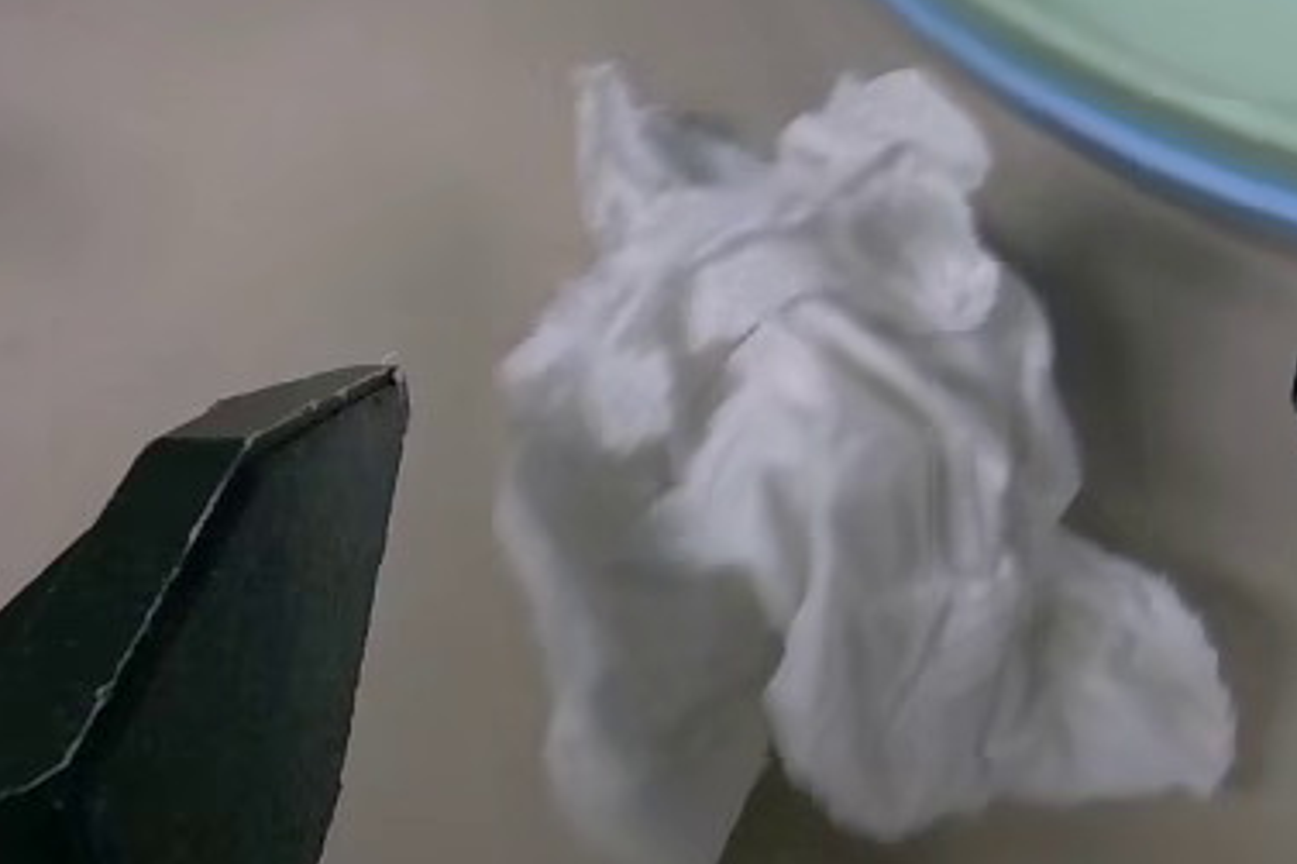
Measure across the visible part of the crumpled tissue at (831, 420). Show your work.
Physical size ≈ 5.7 cm
Edges: (781, 132), (904, 838)
Size in the image = √((904 − 781)² + (838 − 132)²) = 717 px
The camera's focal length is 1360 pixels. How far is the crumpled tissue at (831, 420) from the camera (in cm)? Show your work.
Depth = focal length × physical size / size in the image = 1360 × 5.7 / 717 = 10.8 cm
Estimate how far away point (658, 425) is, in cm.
10.2
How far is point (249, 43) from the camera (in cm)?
17.7
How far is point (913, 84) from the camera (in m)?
0.114
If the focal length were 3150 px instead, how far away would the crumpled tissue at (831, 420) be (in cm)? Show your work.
Depth = focal length × physical size / size in the image = 3150 × 5.7 / 717 = 25.0 cm
